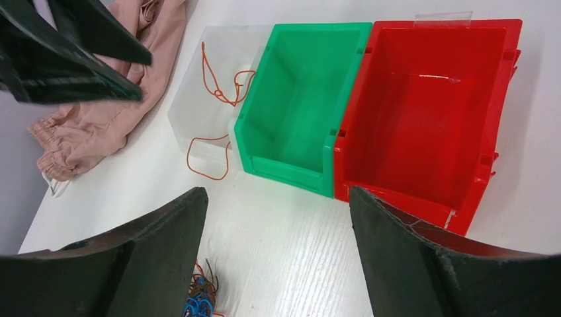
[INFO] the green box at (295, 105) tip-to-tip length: 7in
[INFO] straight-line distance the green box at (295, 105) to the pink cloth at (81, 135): 16in
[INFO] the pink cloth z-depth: 21in
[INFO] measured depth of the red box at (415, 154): 12in
